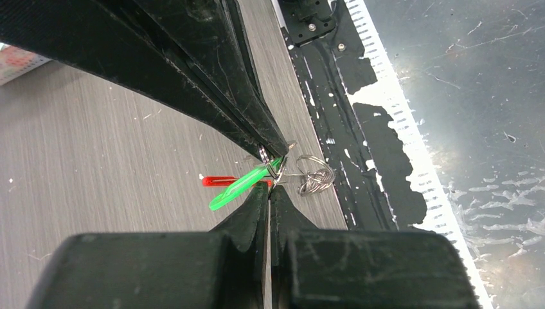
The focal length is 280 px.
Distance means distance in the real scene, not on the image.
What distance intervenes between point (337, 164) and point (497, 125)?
0.657 ft

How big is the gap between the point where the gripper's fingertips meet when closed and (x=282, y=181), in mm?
257

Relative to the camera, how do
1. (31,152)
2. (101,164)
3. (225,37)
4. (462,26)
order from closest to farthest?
(225,37)
(462,26)
(101,164)
(31,152)

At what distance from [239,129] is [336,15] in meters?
0.380

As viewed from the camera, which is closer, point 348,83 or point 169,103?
point 169,103

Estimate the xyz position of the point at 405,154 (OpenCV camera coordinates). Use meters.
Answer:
(0.176, -0.003, 0.365)

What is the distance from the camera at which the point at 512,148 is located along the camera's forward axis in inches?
13.15

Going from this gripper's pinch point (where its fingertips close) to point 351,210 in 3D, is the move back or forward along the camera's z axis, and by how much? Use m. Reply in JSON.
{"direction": "forward", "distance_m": 0.226}

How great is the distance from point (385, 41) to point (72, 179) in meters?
0.580

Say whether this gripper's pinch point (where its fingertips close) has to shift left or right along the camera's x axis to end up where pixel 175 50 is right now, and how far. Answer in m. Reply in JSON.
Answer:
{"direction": "left", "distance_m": 0.026}

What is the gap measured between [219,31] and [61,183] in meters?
0.581

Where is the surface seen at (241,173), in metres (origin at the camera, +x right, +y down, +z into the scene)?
(-0.046, 0.026, 0.424)

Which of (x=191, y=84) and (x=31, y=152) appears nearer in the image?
(x=191, y=84)

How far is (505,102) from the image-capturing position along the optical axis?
0.342 m

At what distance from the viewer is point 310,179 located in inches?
15.57

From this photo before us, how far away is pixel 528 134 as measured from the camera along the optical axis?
0.332 m

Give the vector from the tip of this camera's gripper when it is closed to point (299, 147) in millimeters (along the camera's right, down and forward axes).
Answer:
(43, -30, 256)

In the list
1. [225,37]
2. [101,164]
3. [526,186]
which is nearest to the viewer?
[225,37]

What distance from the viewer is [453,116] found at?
356mm

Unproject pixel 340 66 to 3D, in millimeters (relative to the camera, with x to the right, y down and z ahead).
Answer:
(100, -130, 403)

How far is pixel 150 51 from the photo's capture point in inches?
3.03

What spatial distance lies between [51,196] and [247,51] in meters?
0.570

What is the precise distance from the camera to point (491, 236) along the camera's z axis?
328mm

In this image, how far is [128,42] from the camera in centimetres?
7.2

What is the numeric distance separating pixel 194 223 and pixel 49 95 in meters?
0.416

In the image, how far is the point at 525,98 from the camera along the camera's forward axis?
13.29 inches

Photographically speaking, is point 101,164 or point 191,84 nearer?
point 191,84
